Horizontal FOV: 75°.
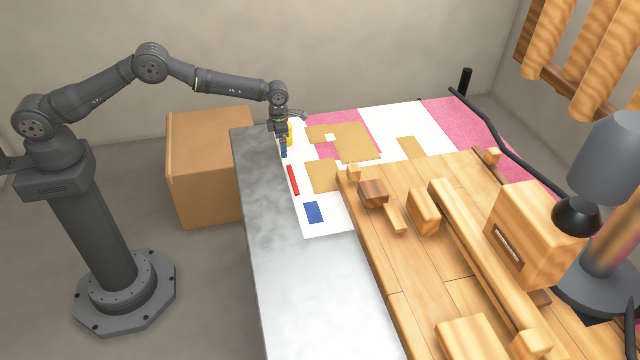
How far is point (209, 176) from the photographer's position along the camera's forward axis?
6.818 feet

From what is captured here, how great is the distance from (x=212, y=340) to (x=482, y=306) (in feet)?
4.060

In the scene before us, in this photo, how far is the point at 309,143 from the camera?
1.675 m

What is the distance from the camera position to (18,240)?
88.14 inches

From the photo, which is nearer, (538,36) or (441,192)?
(441,192)

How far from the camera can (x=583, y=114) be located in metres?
1.742

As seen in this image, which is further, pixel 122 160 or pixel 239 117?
pixel 122 160

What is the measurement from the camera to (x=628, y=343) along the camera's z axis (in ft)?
3.279

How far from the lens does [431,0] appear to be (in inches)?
107.86

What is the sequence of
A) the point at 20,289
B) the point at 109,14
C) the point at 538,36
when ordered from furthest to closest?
the point at 109,14, the point at 20,289, the point at 538,36

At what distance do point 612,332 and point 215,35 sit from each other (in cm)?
239.8

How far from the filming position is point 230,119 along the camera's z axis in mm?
2362

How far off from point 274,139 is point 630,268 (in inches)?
49.52

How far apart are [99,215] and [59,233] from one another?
36.09 inches

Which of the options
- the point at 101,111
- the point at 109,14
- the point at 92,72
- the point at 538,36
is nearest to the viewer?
the point at 538,36

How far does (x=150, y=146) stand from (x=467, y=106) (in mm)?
2085

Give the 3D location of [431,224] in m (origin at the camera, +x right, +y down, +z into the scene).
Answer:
(0.329, 0.131, 1.221)

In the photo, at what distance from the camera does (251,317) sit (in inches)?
75.96

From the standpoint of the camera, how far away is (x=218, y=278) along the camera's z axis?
2.081m

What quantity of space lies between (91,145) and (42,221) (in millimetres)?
681

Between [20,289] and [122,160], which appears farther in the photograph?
[122,160]

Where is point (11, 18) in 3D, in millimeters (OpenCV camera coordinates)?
(-1646, -862, 2211)

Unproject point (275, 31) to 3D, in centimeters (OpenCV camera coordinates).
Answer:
(-28.1, -93.8, 261.8)
